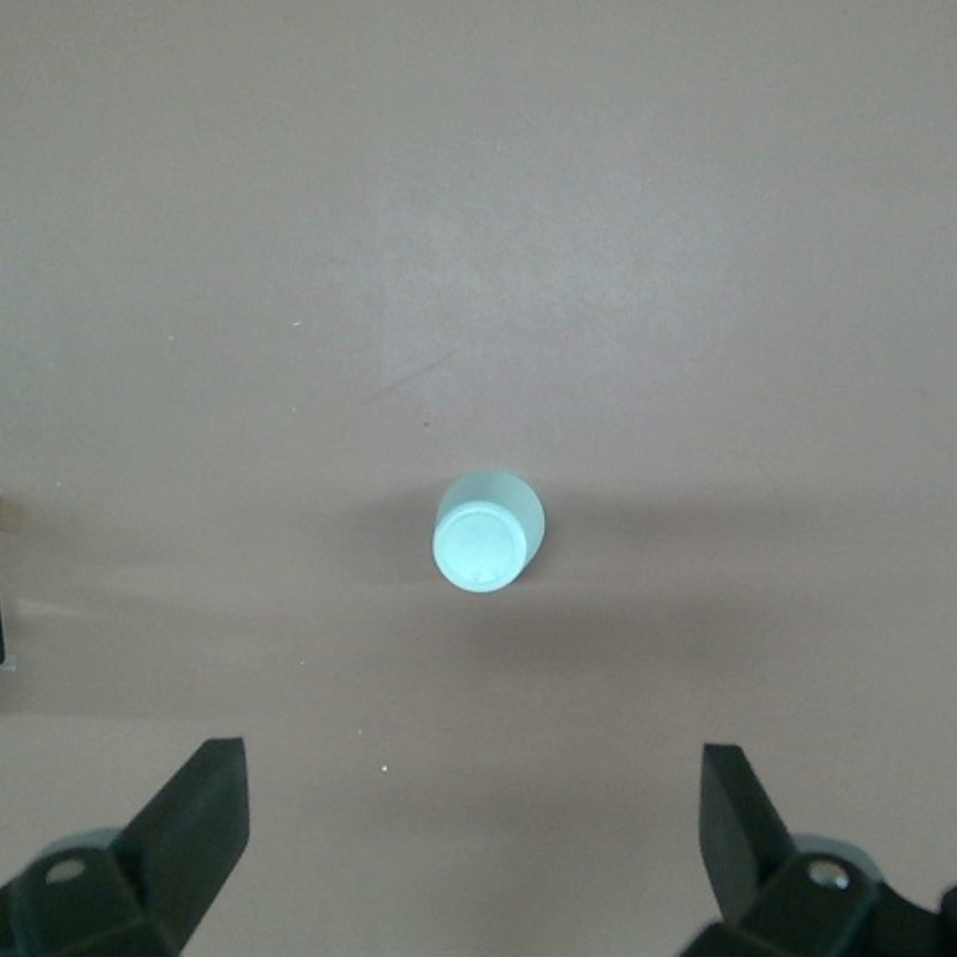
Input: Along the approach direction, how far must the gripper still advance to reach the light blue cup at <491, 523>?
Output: about 30 cm
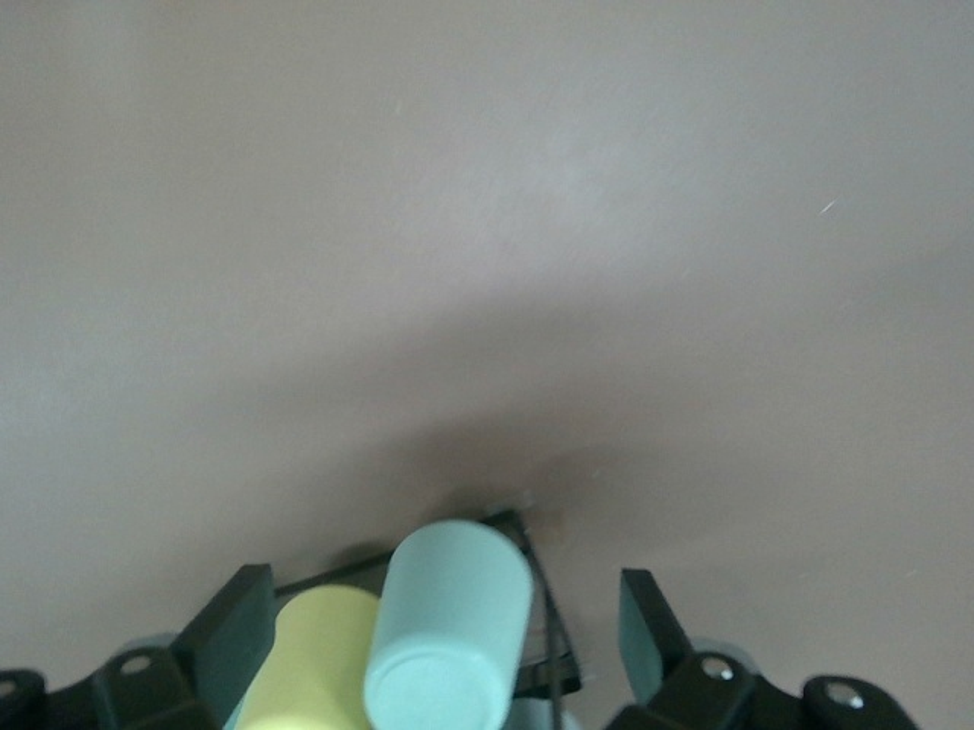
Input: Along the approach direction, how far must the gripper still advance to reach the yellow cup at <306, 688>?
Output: about 8 cm
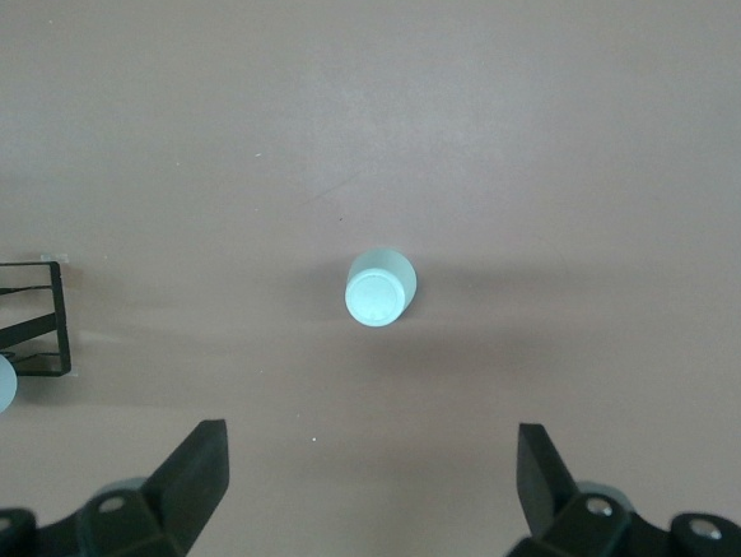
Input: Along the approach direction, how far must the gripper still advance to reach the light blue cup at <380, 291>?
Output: about 30 cm
